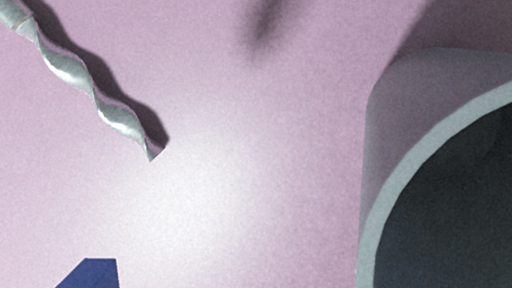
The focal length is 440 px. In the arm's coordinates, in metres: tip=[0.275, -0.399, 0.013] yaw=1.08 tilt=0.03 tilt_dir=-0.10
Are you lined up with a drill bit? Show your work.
Drill bit: at (30, 30)
Spot straight below the gripper: (321, 160)
Offset right in the picture ≈ -0.097 m
Offset up in the picture ≈ 0.052 m
Picture right, in the arm's axes = (cos(yaw), sin(yaw)) = (cos(1.08), sin(1.08)) = (0.471, 0.882)
Picture up, in the arm's axes = (-sin(yaw), cos(yaw)) = (-0.882, 0.471)
Move = offset right × picture right + offset up × picture up = -0.097 × (0.471, 0.882) + 0.052 × (-0.882, 0.471) = (-0.092, -0.061) m
New position = tip + move = (0.275, -0.399) + (-0.092, -0.061) = (0.183, -0.460) m
Length of the move = √((-0.092)² + (-0.061)²) = 0.110 m
Lined up (within 0.02 m)? 0.110 ≥ 0.02, so no
